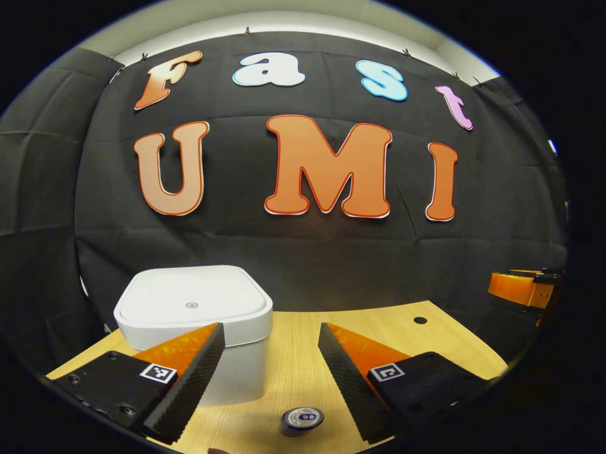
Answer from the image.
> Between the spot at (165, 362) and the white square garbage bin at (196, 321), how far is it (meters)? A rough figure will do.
0.13 m
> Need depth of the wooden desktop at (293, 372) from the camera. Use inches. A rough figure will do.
15 in
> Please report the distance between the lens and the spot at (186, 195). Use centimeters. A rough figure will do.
52 cm
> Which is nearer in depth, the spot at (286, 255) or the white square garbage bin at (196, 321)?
the white square garbage bin at (196, 321)
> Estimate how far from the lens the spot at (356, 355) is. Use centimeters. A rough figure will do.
9 cm
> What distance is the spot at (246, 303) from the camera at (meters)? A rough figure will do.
0.24 m
